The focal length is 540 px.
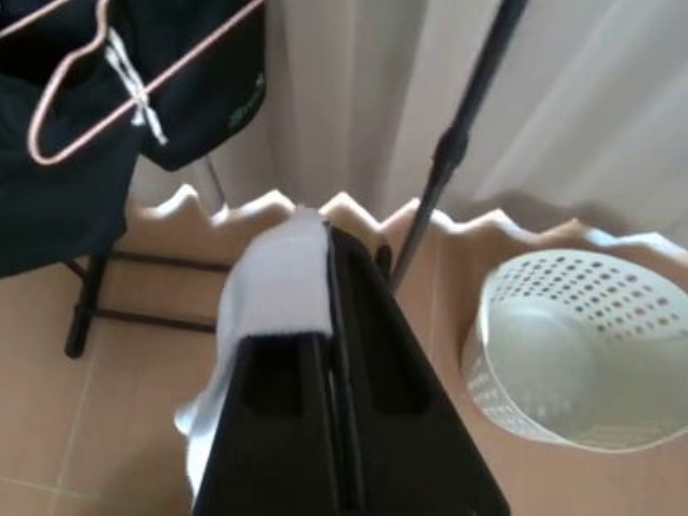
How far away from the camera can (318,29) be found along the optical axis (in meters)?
0.875

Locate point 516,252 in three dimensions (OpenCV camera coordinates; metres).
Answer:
(0.444, -0.014, 1.485)

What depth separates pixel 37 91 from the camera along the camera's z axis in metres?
0.463

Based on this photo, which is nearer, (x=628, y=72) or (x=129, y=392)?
(x=628, y=72)

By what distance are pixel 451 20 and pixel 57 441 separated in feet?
4.021

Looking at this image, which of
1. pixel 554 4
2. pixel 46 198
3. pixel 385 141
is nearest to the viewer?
pixel 46 198

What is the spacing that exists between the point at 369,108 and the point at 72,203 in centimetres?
60.5

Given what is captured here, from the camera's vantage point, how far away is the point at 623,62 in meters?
0.886

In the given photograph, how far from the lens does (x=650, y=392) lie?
116.6 cm

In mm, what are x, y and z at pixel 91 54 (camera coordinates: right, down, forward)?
(-249, -202, 511)

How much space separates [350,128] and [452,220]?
17.27 inches

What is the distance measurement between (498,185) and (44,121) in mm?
1016

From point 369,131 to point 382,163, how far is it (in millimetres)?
87

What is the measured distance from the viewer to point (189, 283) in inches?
54.91

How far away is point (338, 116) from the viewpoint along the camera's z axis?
1121mm

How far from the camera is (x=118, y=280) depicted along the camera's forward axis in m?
1.387

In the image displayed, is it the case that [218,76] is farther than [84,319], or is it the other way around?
[84,319]

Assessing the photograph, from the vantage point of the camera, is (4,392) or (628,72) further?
(4,392)

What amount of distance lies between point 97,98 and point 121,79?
32 mm

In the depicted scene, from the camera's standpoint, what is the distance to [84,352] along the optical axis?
4.295 feet

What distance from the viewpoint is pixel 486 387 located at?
1137 millimetres

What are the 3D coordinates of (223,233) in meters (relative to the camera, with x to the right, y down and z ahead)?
(-0.330, -0.066, 1.456)

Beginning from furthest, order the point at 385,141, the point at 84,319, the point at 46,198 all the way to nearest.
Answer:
the point at 84,319 > the point at 385,141 > the point at 46,198
